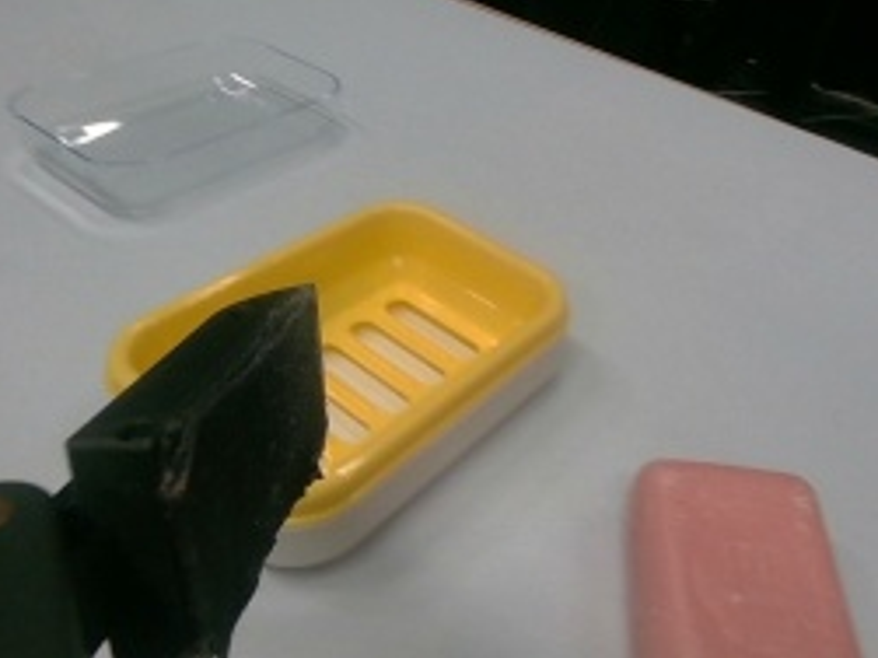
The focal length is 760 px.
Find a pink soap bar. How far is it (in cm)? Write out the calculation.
Pixel: (746, 607)
Edge pixels: (631, 589), (841, 589)
Apparent size = 841 − 631 = 210 px
Real size ≈ 5.3 cm
Depth = focal length × real size / apparent size = 760 × 5.3 / 210 = 19.2 cm
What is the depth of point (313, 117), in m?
0.414
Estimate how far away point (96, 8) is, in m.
0.504
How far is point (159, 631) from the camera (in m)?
0.065
